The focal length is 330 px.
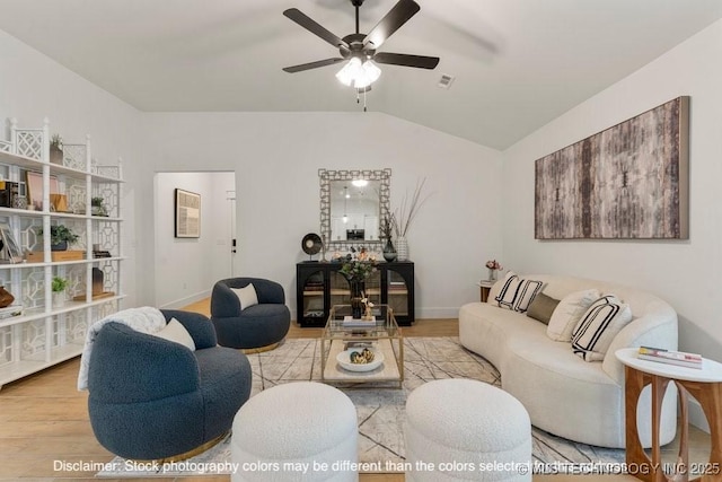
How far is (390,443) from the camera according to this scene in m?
1.98

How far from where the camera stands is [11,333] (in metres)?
2.89

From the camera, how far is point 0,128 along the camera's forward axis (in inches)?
112

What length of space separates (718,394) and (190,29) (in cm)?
424

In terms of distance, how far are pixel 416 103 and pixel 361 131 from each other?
0.98 m

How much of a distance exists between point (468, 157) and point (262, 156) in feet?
10.2

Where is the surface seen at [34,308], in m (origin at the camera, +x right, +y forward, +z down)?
(-3.02, 3.06, 0.63)

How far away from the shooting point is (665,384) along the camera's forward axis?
161 cm

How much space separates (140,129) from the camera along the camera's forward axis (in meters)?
4.84

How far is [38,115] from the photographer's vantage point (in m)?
3.23

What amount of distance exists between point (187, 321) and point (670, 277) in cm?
340

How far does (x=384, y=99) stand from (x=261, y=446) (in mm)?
4225

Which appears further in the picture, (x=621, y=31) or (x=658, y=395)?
(x=621, y=31)

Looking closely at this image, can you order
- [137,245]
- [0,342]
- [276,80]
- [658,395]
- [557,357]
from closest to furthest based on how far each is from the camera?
[658,395], [557,357], [0,342], [276,80], [137,245]

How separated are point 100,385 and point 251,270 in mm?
3325

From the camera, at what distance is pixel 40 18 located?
9.00 feet

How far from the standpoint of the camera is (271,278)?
16.4ft

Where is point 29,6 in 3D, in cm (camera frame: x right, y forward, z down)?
(-260, 260, -184)

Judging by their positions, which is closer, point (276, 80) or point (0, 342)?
point (0, 342)

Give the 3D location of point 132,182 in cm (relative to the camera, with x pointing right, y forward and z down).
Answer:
(-326, 473, -84)

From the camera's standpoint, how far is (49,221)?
2.92 m

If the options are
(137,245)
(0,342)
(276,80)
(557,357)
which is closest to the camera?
(557,357)
